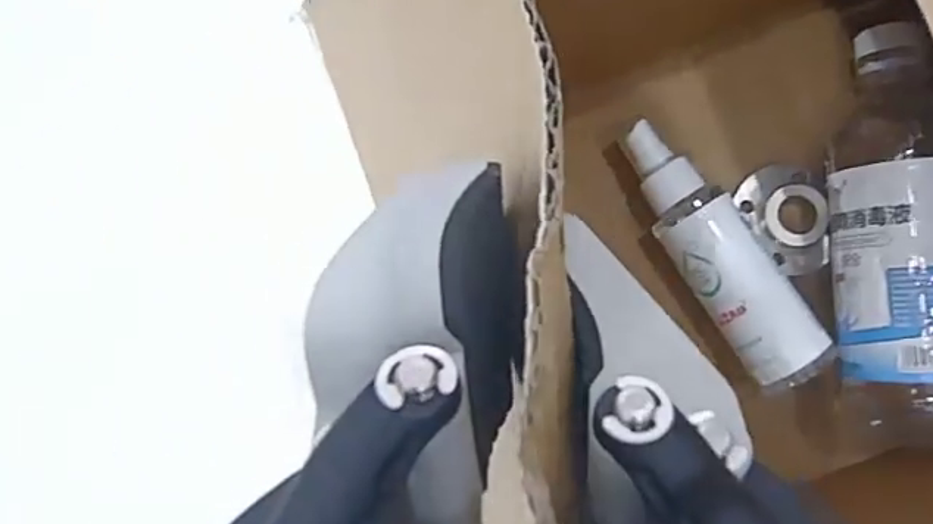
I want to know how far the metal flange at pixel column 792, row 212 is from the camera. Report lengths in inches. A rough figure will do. Maybe 14 in.
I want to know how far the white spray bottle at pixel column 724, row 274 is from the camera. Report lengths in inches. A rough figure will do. Maybe 12 in.
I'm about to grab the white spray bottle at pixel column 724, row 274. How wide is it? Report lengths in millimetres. I'd estimate 37 mm.
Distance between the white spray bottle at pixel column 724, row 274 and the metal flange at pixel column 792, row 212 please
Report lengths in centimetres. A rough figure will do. Roughly 6 cm in a straight line.
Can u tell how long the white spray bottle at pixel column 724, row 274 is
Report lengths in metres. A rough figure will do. I'd put the white spray bottle at pixel column 724, row 274 at 0.14 m.
